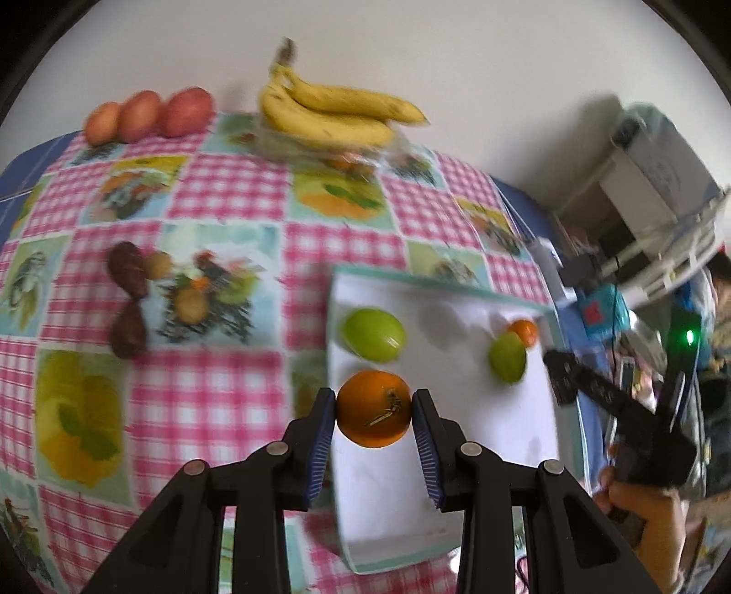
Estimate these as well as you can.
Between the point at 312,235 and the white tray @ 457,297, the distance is 6.2 in.
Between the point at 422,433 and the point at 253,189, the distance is 10.8 in.
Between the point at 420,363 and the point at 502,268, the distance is 7.8 in.
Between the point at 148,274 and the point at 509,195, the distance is 23.8 in.
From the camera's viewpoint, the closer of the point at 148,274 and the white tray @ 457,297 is the point at 148,274.
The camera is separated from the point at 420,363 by 9.5 in.
